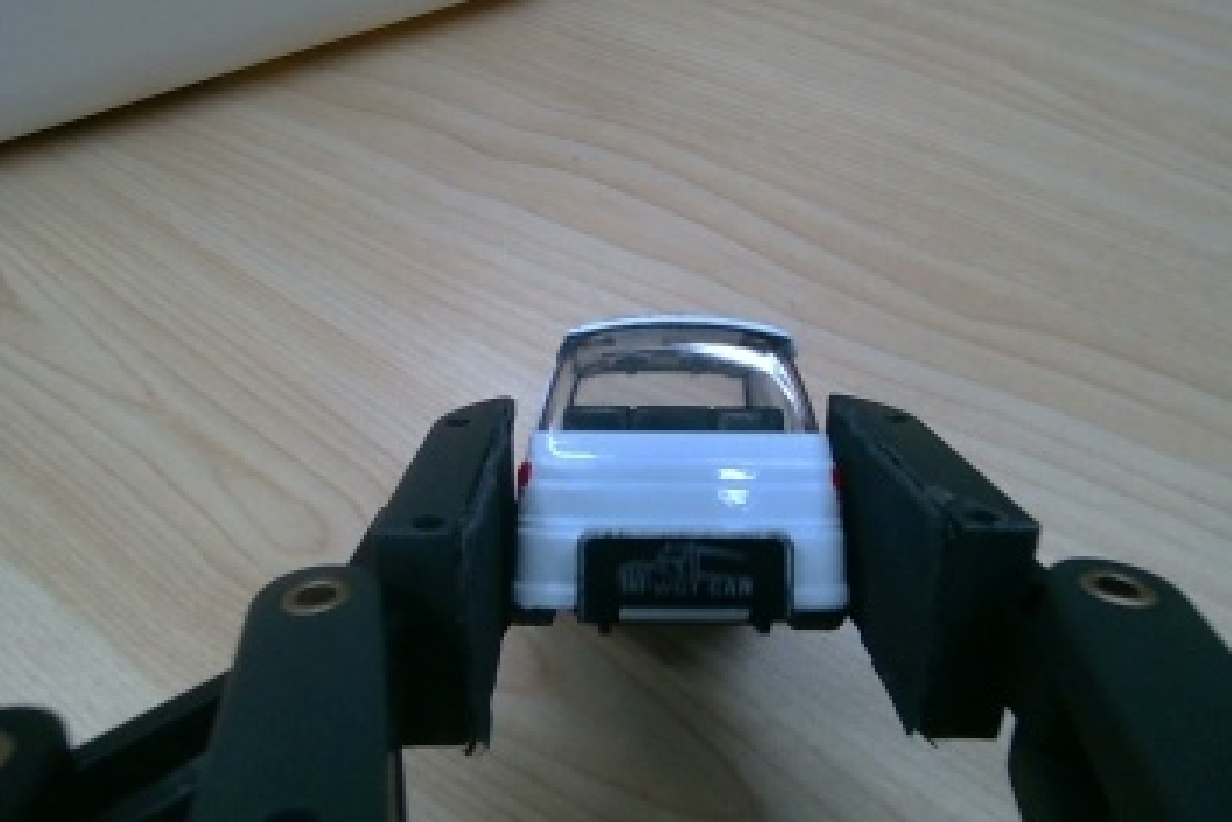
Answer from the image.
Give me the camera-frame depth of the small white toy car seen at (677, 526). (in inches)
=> The small white toy car seen at (677, 526) sits 3.3 in from the camera.
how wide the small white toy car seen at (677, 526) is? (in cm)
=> The real-world width of the small white toy car seen at (677, 526) is close to 3.7 cm.
